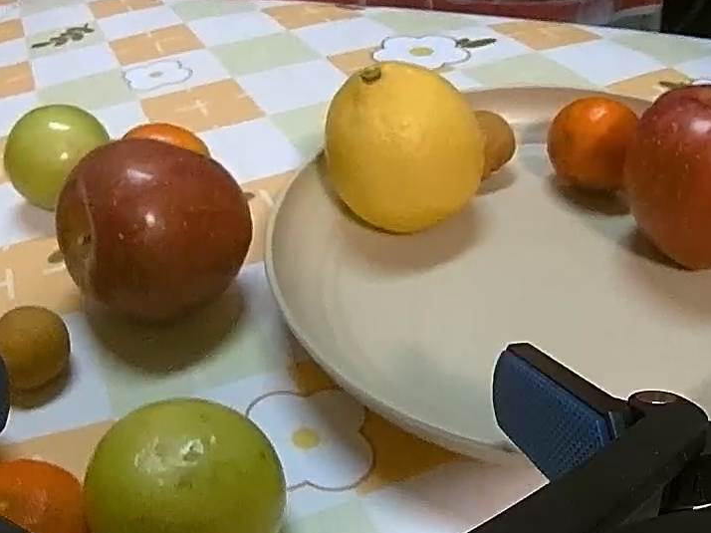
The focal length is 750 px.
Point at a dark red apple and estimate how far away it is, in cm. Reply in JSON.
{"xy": [152, 227], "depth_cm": 22.1}
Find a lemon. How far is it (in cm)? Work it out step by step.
Location: (402, 146)
Edges: (330, 102), (473, 198)
Size in the image = sqrt((473 - 330)**2 + (198 - 102)**2) = 172 px
True size ~ 6.0 cm
Distance = focal length * true size / size in the image = 750 * 6.0 / 172 = 26.2 cm
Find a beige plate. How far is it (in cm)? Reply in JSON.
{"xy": [565, 328], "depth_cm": 21.7}
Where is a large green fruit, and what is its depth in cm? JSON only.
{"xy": [184, 477], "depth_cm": 15.1}
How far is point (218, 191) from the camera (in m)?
0.234
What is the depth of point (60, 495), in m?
0.165
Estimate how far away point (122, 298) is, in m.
0.229
